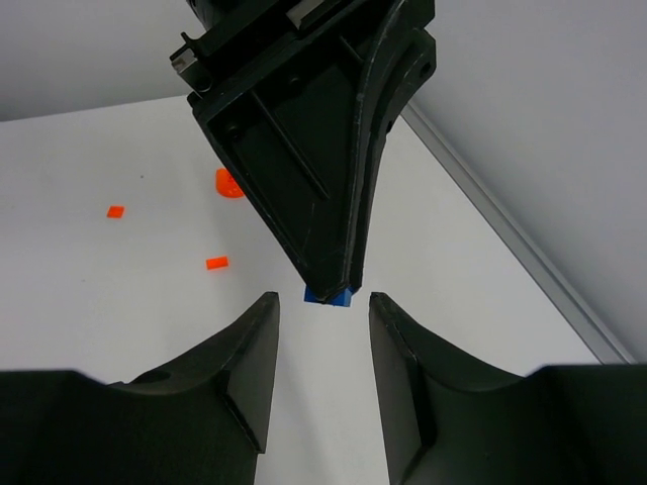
point (50, 81) vs the blue lego @ (331, 297) nearer camera ... blue lego @ (331, 297)
point (422, 247) distance from viewpoint (cm) ... 49.6
estimated depth of point (377, 338) (cm) ... 12.7
point (579, 159)/point (375, 173) closer to camera ... point (375, 173)
point (629, 439) depth from viewpoint (cm) ... 3.1
